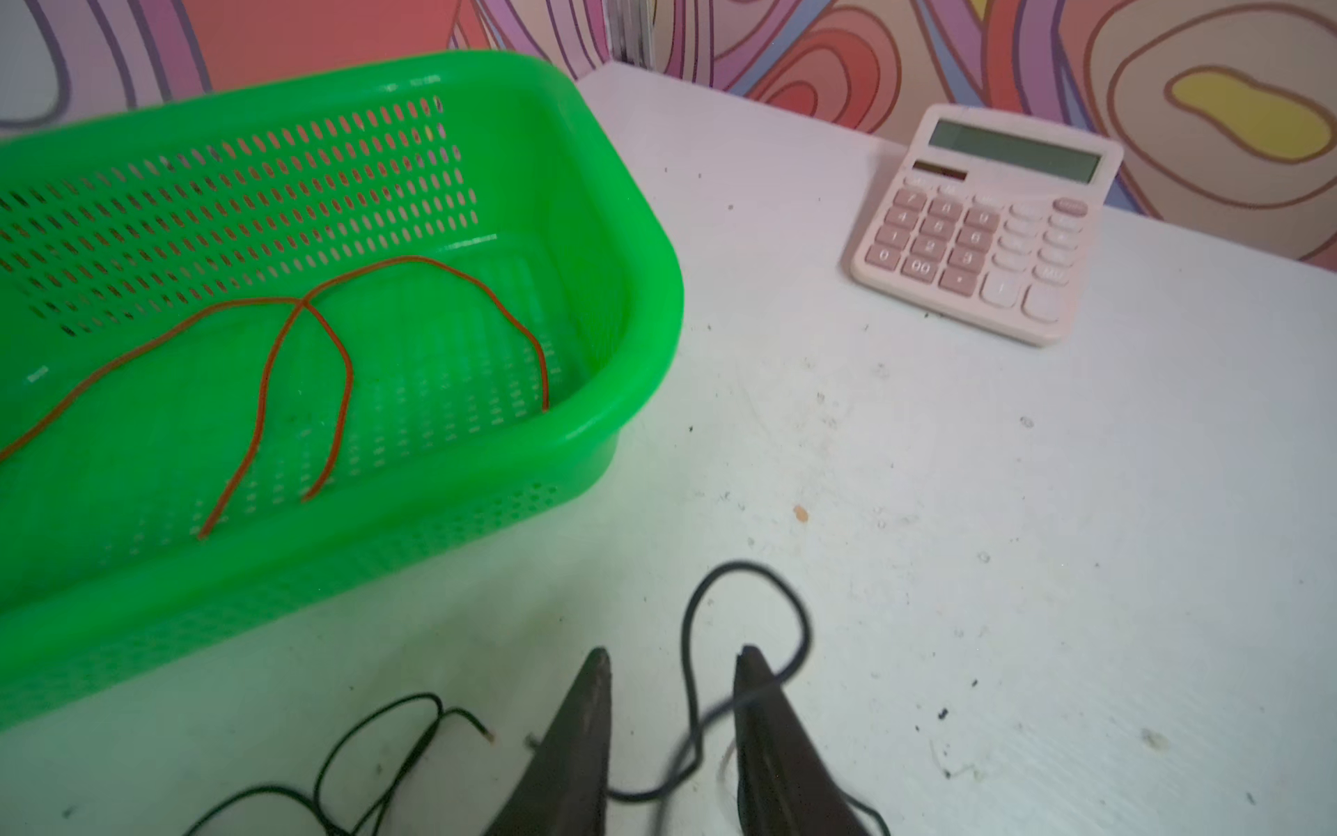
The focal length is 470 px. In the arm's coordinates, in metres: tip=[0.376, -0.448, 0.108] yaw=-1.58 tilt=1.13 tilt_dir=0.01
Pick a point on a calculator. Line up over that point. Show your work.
Calculator: at (977, 242)
Where the gripper would land: (675, 733)
Gap right in the image ≈ 0.182 m
Gap up in the image ≈ 0.226 m
Image right, in the arm's axes = (cos(yaw), sin(yaw)) = (cos(-1.58), sin(-1.58)) = (-0.009, -1.000)
Image up, in the arm's axes = (-sin(yaw), cos(yaw)) = (1.000, -0.009)
Move = gap right × image right + gap up × image up = 0.182 × (-0.009, -1.000) + 0.226 × (1.000, -0.009) = (0.224, -0.184) m
Goal = tip + move = (0.376, -0.448) + (0.224, -0.184) = (0.600, -0.632) m
Length of the move = √(0.224² + (-0.184)²) = 0.290 m
Lined up before the move (within 0.02 m)? 0.290 ≥ 0.02, so no
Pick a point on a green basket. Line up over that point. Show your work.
Green basket: at (452, 158)
Where the gripper would land: (675, 733)
Gap right in the image ≈ -0.132 m
Gap up in the image ≈ 0.271 m
Image right, in the arm's axes = (cos(yaw), sin(yaw)) = (cos(-1.58), sin(-1.58)) = (-0.009, -1.000)
Image up, in the arm's axes = (-sin(yaw), cos(yaw)) = (1.000, -0.009)
Move = gap right × image right + gap up × image up = -0.132 × (-0.009, -1.000) + 0.271 × (1.000, -0.009) = (0.272, 0.130) m
Goal = tip + move = (0.376, -0.448) + (0.272, 0.130) = (0.648, -0.318) m
Length of the move = √(0.272² + 0.130²) = 0.301 m
Lined up before the move (within 0.02 m)? 0.301 ≥ 0.02, so no
